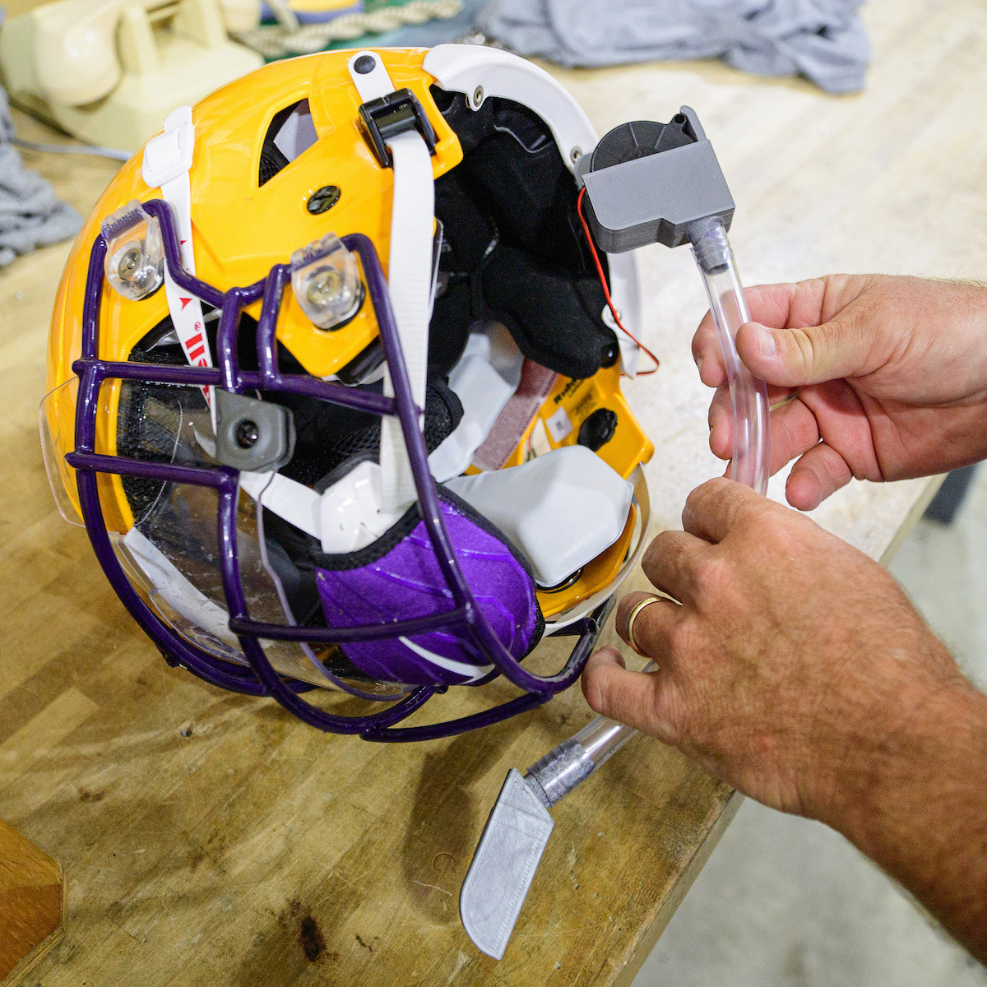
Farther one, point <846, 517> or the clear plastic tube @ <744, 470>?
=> point <846, 517>
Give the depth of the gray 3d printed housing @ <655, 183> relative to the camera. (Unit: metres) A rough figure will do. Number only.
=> 0.59
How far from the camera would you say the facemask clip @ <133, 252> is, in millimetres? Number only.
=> 557
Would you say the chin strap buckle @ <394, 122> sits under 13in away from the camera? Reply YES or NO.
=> NO
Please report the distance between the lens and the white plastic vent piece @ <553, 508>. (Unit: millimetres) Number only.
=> 624
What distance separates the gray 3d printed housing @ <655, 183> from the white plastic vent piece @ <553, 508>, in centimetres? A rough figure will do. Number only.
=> 16
